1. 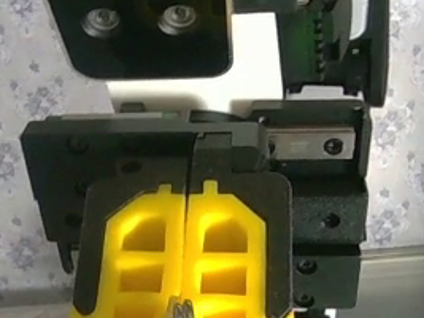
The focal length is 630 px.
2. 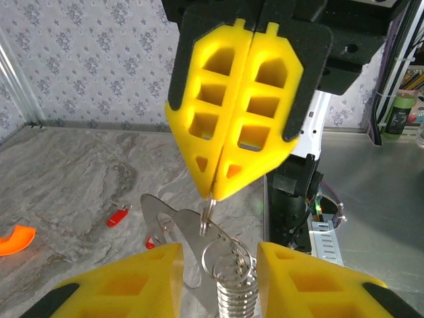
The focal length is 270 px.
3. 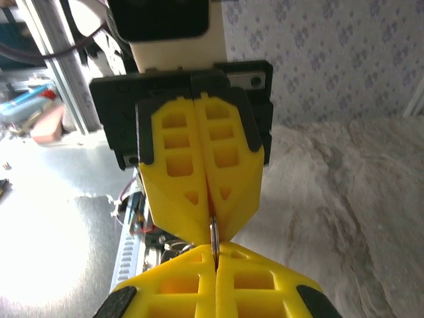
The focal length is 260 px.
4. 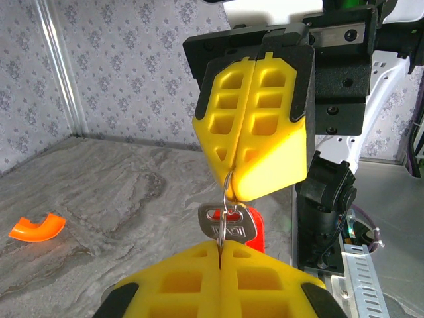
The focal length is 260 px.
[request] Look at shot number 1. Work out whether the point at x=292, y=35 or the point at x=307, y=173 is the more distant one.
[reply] point at x=292, y=35
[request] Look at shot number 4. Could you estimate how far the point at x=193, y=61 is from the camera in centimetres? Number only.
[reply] 15.6
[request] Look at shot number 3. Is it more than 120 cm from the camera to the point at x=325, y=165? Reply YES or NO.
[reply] NO
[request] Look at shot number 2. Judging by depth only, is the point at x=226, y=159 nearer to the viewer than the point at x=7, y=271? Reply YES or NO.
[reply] YES
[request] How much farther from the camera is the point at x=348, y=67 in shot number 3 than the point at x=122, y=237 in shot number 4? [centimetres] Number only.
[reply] 23.8
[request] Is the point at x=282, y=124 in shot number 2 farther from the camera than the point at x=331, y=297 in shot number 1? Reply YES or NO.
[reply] NO
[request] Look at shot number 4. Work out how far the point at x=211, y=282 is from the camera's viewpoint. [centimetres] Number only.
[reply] 6.4
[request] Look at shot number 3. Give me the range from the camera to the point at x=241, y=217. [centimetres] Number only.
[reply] 10.1
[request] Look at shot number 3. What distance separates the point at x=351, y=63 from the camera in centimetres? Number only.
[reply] 70.7
